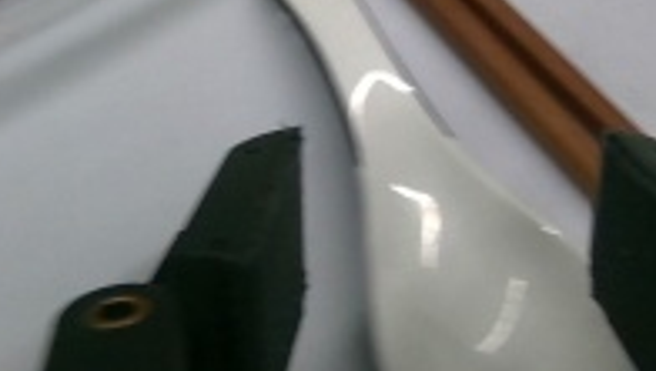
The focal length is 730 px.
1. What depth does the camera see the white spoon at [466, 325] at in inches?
Roughly 4.3 in
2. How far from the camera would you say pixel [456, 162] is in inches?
Roughly 5.3 in
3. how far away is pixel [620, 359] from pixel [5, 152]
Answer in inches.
Roughly 4.6 in
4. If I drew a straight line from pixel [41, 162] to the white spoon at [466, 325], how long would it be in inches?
Roughly 3.5 in
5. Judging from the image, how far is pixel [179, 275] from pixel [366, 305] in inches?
Roughly 2.4 in
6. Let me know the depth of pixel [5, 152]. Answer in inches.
Roughly 5.8 in
